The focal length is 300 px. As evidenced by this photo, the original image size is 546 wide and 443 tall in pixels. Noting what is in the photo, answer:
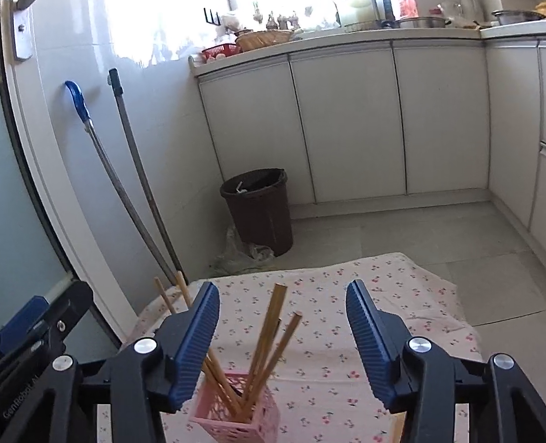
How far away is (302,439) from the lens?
0.987ft

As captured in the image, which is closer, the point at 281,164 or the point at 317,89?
the point at 317,89

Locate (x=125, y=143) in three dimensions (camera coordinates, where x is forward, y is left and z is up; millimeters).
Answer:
(737, 415, 216)

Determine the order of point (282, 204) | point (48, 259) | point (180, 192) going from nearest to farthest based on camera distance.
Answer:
point (48, 259), point (180, 192), point (282, 204)

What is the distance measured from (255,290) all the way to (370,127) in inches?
32.33

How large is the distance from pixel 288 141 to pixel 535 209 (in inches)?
38.58

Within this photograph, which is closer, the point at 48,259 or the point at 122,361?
the point at 122,361

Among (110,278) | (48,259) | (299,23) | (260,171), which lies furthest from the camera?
(299,23)

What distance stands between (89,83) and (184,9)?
0.723 meters

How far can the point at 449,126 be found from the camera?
0.991 m

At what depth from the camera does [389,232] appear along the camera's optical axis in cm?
112.9

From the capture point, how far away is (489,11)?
36.08 inches

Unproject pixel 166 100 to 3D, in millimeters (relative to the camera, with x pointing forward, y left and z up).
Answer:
(934, 379, 424)

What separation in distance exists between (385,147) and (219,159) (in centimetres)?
71.6

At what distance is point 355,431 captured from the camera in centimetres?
29.3

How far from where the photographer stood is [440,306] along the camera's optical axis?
16.81 inches

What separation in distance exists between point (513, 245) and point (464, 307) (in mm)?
396

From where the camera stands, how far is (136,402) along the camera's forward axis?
2.27 inches

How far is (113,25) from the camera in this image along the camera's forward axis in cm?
63.6

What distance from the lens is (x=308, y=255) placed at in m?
1.125

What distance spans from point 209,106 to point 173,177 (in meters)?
0.403

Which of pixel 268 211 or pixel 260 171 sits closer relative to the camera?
pixel 268 211

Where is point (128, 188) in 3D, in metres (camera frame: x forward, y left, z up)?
(0.746, 0.400, 0.090)
